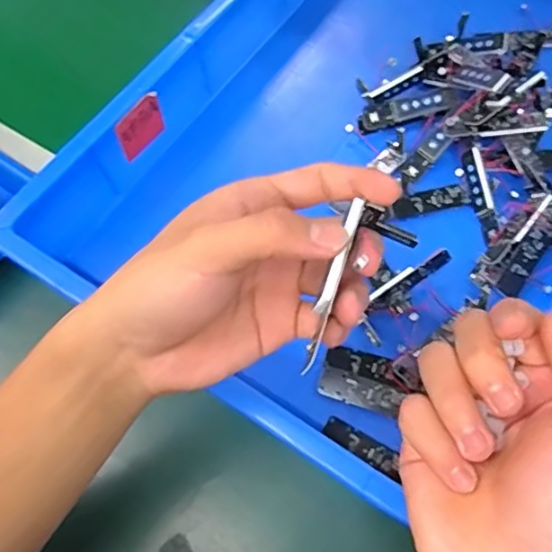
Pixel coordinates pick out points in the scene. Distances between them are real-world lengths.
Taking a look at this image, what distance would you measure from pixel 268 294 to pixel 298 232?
5.7 centimetres

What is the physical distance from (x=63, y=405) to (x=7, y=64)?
6.907 feet

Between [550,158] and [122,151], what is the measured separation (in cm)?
34.4

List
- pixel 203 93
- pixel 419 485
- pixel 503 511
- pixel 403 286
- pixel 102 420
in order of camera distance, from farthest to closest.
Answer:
pixel 203 93 → pixel 403 286 → pixel 102 420 → pixel 419 485 → pixel 503 511

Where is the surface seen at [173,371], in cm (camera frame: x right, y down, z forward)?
(-4.4, 4.1, 27.0)

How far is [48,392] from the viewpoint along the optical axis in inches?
11.01

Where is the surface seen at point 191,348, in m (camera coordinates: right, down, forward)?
(-0.036, 0.031, 0.269)

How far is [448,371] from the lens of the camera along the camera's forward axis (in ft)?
0.831

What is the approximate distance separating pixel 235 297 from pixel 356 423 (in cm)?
16.9

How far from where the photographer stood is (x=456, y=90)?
478 mm

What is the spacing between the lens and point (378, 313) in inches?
16.81

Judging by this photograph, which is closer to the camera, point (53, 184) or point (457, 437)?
point (457, 437)

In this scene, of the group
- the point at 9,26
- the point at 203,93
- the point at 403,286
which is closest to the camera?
the point at 403,286

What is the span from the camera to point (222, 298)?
249mm

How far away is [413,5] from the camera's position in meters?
0.561

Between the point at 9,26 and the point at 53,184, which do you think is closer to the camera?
the point at 53,184

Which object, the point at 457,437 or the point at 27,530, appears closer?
the point at 457,437

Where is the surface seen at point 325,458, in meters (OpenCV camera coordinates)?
(0.028, 0.100, 0.340)

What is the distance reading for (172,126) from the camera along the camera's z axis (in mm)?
503

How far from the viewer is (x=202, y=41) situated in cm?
48.7

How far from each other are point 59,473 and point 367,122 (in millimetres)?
345

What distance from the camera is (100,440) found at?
290mm

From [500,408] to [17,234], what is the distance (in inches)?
12.97
